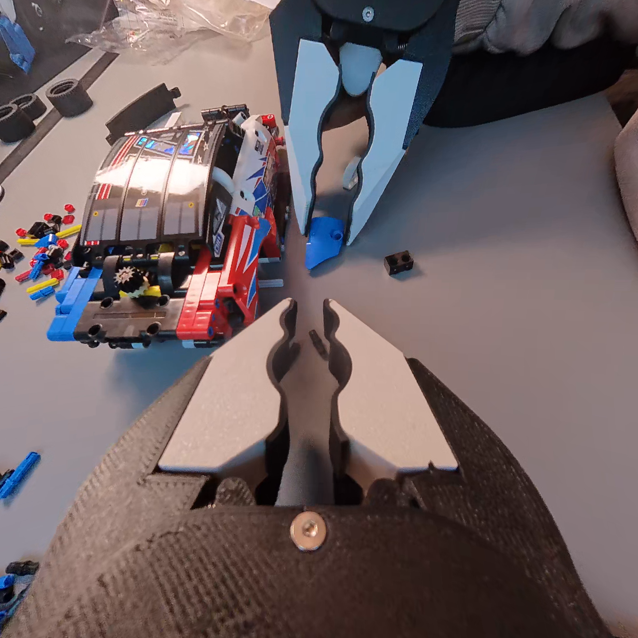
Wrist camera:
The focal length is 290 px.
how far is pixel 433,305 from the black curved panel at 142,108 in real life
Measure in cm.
36.9 cm.
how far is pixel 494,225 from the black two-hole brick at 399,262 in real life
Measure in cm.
7.6 cm.
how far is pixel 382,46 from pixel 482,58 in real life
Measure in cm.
16.3 cm.
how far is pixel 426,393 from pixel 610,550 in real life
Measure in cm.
11.8 cm.
